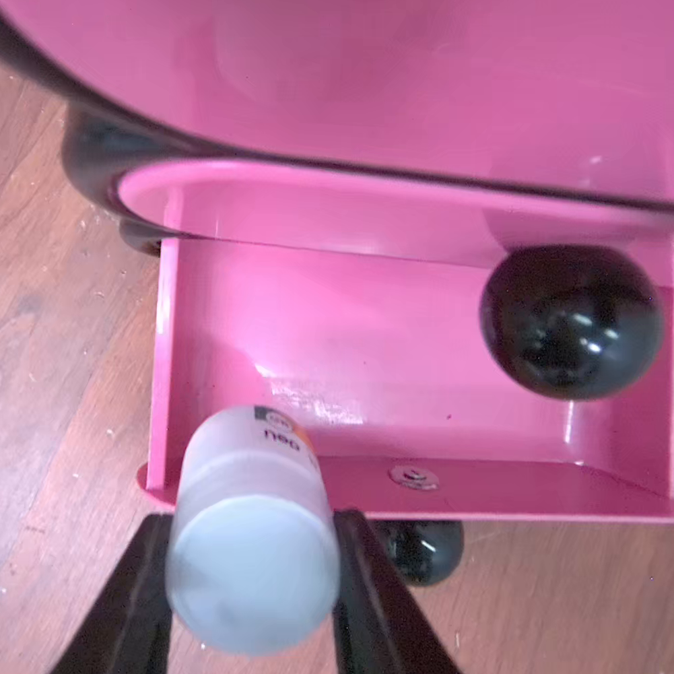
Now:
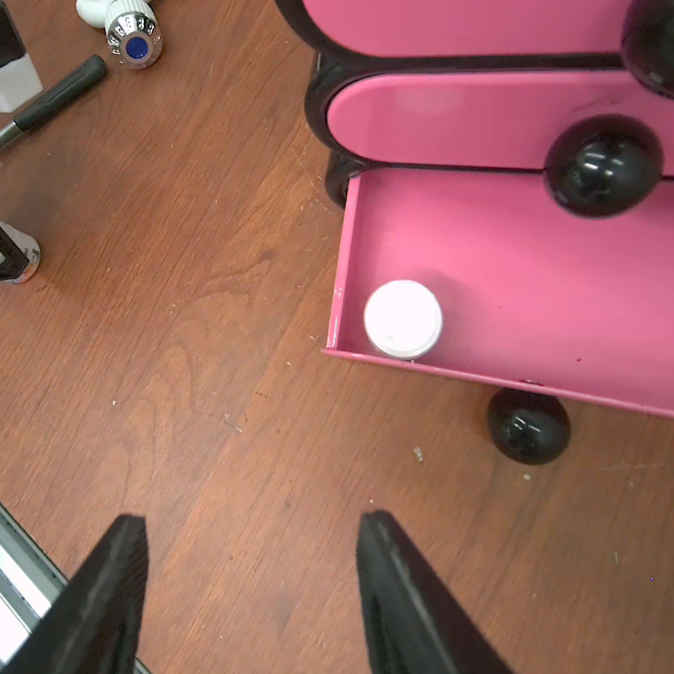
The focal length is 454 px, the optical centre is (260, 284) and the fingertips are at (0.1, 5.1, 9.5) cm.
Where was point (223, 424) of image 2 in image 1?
out of view
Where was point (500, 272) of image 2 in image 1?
[362, 337]
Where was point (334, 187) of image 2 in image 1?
[140, 242]
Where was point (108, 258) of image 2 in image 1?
out of view
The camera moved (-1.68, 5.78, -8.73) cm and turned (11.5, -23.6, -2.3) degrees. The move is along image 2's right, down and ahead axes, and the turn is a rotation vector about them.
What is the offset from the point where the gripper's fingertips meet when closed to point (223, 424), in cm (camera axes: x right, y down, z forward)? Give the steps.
In image 1: out of view, so can't triangulate
Estimated depth ≈ 25.3 cm
Right of the camera ≈ -2.1 cm
Down from the camera ≈ 7.3 cm
Offset = (right, down, depth) - fingertips = (-2.1, 7.3, 25.3) - (0.1, 5.1, 9.5) = (-2.2, 2.2, 15.8) cm
Would closing now pinch that exact spot? no
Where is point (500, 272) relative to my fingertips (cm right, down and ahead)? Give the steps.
In image 1: (362, 337)
Lens distortion: small
Without the rotation = (362, 337) rotated by (-11.5, 23.6, 2.3) degrees = (601, 467)
Parallax in y = 467 - 272 = 195 px
Pixels from centre = 467 - 284 = 183 px
Depth = (focal length * move down - pixels from centre * move ahead) / parallax = (454 * 5.78 - 183 * (-8.73)) / 195 = (2624.12 - (-1597.59)) / 195 = 4221.71 / 195 = 21.6 cm
Right of the camera = (x - centre x) * depth / focal length = (500 - 260) * 21.6 / 454 = 11.4 cm
Down from the camera = (y - centre y) * depth / focal length = (272 - 284) * 21.6 / 454 = -0.6 cm
Offset = (right, down, depth) - fingertips = (11.4, -0.6, 21.6) - (0.1, 5.1, 9.5) = (11.3, -5.7, 12.1) cm
Would closing now pinch that exact spot? no
